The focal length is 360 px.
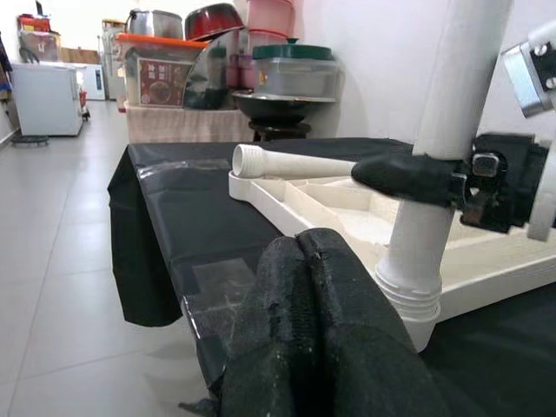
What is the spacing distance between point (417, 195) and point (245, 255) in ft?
0.73

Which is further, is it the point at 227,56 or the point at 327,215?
the point at 227,56

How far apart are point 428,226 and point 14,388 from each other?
1212 mm

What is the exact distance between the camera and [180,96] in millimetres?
1486

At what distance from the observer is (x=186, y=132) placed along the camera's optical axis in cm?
151.2

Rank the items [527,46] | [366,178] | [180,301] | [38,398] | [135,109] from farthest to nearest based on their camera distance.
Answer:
[135,109]
[38,398]
[180,301]
[366,178]
[527,46]

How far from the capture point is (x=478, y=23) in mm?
204

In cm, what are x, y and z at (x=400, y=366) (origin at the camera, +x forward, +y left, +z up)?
(7.9, -2.6, -3.6)

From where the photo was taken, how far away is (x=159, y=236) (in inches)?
17.62

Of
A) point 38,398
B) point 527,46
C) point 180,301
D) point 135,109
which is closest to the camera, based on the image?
point 527,46

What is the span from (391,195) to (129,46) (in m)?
1.45

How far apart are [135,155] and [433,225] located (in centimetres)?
67.5

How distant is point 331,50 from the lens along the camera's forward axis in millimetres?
1419

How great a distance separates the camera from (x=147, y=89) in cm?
142.5

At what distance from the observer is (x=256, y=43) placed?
5.278 feet

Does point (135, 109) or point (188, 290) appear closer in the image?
point (188, 290)

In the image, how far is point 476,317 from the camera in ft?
1.05

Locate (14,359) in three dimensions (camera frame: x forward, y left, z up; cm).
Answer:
(104.9, 80.7, -45.8)

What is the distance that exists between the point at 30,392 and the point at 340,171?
102.8 cm

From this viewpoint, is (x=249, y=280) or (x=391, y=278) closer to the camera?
(x=391, y=278)

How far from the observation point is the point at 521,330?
0.31m

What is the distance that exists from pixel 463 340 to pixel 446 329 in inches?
0.57

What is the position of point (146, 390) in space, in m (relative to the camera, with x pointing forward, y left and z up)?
(0.971, 0.384, -0.511)
